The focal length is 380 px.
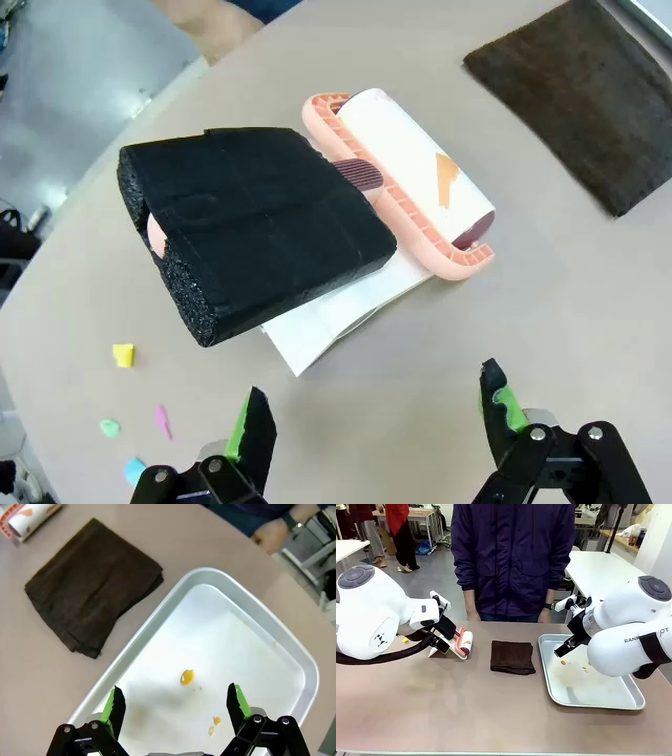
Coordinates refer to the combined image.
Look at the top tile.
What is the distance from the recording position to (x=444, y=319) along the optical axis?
0.769ft

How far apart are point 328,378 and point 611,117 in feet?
0.973

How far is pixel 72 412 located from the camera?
9.06 inches

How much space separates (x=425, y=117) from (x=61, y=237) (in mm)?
306

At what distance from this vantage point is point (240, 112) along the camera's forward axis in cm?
27.3

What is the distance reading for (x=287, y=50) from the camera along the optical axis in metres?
0.284

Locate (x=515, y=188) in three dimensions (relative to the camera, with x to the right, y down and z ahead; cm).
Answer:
(13.5, -5.2, 24.9)

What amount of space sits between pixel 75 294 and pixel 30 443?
0.471 feet

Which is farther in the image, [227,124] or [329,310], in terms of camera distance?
[227,124]

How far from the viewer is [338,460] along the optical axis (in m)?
0.219

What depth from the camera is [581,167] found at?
0.773 feet

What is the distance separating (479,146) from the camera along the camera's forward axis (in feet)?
0.845

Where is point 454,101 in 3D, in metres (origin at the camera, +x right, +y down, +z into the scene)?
(0.097, -0.123, 0.266)

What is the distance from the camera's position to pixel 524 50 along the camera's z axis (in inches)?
10.27

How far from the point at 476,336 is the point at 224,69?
28.3 cm

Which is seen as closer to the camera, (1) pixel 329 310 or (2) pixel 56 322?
(1) pixel 329 310

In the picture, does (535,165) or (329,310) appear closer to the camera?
(329,310)
